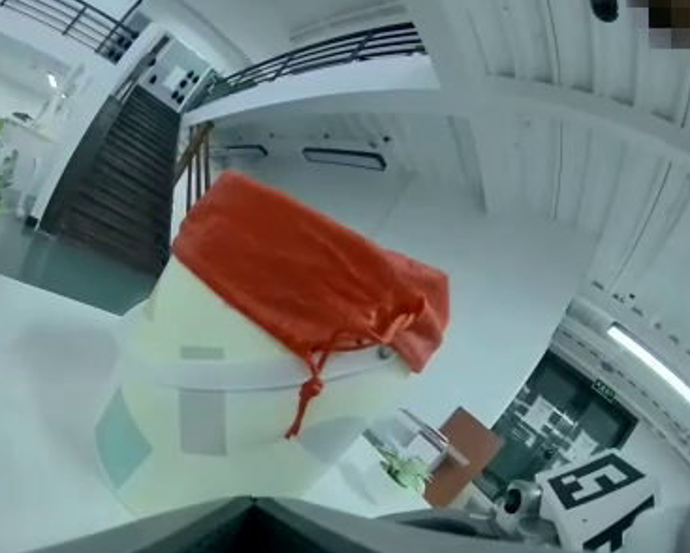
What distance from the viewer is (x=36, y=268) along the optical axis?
3.684 feet

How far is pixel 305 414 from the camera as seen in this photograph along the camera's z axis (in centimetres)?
10.9

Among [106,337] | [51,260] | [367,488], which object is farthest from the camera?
[51,260]

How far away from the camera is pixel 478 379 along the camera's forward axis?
7.353 feet

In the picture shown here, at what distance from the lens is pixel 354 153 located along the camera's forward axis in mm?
2866

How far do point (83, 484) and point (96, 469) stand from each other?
1.5 cm

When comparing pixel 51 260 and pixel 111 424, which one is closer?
pixel 111 424

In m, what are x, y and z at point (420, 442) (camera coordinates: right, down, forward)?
(0.558, 1.050, 1.723)

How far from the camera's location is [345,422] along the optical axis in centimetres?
12.3

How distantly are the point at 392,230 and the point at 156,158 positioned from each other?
3005 mm

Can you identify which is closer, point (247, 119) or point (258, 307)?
point (258, 307)

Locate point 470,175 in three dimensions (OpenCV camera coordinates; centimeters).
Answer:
(118.2, -95.0, 277.4)

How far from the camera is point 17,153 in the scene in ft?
4.24

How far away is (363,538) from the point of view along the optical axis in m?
0.06

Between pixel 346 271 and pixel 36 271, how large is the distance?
2.06 m

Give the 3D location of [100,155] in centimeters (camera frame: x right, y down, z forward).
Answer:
(-238.6, -148.9, 229.9)

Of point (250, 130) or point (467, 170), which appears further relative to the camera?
point (250, 130)

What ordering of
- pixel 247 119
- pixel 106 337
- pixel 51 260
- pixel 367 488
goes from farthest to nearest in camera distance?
1. pixel 247 119
2. pixel 51 260
3. pixel 367 488
4. pixel 106 337

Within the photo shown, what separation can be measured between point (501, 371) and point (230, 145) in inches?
174.94

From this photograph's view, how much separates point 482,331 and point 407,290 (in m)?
2.55

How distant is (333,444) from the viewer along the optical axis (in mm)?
124

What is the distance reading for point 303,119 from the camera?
3.22m

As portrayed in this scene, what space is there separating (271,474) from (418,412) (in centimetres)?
246.3
